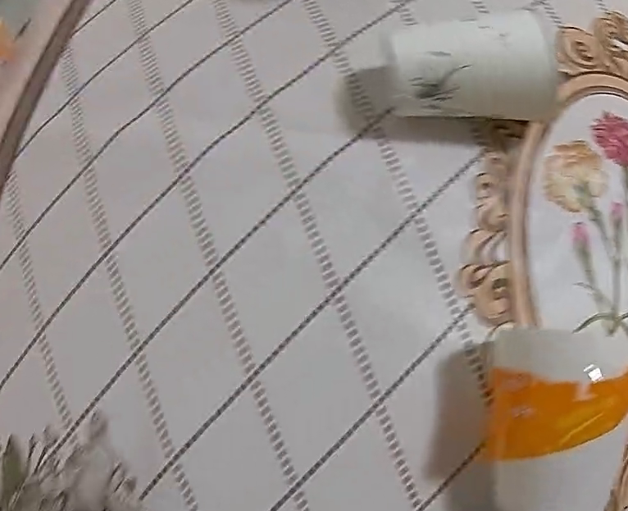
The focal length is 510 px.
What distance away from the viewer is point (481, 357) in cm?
26.6

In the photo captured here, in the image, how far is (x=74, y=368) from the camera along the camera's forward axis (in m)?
0.27

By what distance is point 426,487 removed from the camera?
9.72 inches

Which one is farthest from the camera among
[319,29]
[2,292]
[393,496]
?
[319,29]

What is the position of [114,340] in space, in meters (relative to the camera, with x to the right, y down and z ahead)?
(-0.116, 0.044, 0.272)

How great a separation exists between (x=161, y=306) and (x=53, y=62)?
218 mm

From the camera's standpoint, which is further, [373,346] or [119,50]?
[119,50]

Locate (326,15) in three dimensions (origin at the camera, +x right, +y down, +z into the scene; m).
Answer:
(0.007, -0.172, 0.330)

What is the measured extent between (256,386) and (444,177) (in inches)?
6.46

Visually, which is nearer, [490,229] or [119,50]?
[490,229]

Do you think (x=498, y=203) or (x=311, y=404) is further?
(x=498, y=203)

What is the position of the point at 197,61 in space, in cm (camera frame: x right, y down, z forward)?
(-7.8, -13.5, 32.1)

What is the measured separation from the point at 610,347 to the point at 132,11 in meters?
0.38

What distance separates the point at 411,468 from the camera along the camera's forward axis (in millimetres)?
250

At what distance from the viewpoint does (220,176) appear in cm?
29.7

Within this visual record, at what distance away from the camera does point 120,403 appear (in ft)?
0.86

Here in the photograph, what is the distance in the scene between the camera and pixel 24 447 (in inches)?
10.07

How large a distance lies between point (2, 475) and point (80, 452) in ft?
0.21

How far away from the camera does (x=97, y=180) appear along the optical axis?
0.30m

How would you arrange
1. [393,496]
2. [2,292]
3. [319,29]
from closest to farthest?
[393,496] → [2,292] → [319,29]

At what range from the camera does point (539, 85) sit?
25.3cm

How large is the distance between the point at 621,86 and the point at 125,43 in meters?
0.36

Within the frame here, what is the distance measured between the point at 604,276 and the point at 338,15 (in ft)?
0.81
